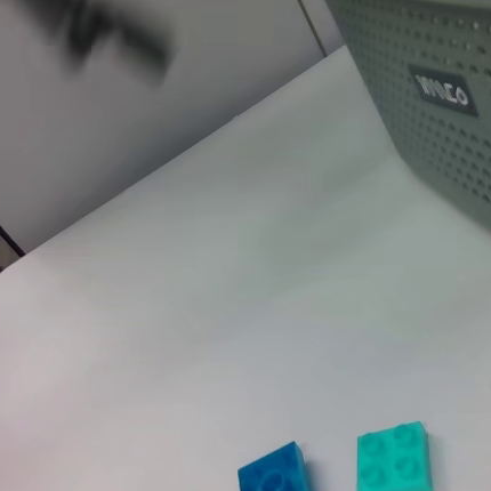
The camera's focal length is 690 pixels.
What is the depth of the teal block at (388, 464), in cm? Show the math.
Real span ≈ 3.2 cm
Edges: (358, 471), (428, 456)
Span in pixels = √((428 - 358)² + (471 - 456)²) = 72 px
Depth = focal length · real span / span in pixels = 690 · 3.2 / 72 = 30.7 cm
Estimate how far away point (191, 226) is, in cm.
59.2
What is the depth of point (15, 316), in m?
0.616
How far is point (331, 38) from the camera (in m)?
0.767
